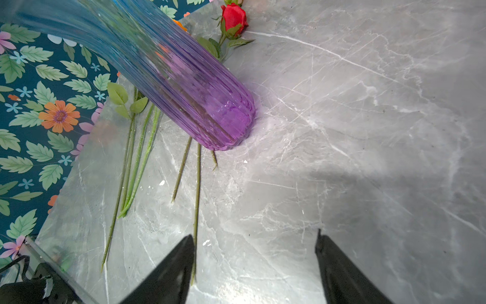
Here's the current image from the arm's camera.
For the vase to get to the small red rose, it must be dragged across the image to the right.
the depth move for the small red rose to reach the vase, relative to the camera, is closer
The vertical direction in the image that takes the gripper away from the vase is down.
